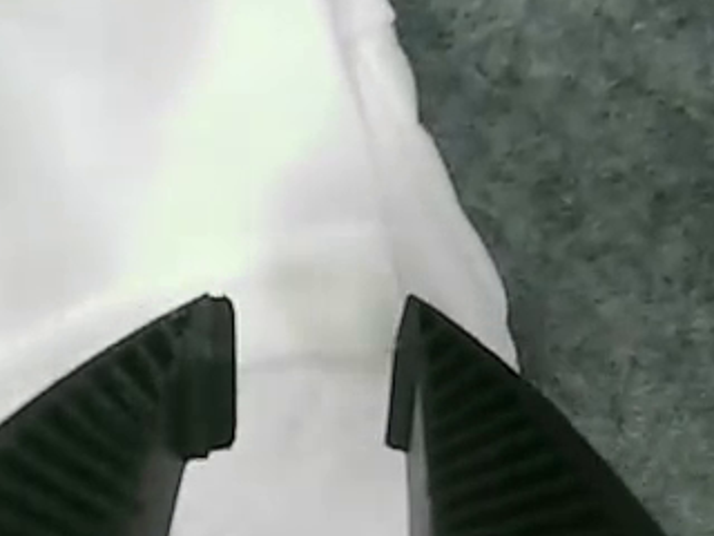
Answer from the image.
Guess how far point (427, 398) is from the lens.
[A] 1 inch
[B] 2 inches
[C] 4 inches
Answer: C
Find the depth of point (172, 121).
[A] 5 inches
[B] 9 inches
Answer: A
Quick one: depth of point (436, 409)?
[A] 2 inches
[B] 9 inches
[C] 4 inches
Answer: C
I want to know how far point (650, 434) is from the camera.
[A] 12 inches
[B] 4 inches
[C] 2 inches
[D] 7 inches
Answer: D
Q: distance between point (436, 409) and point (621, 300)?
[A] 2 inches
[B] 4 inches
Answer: A
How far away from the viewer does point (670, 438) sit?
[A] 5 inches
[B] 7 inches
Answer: B
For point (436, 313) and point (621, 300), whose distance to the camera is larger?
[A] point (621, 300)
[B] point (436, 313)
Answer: A
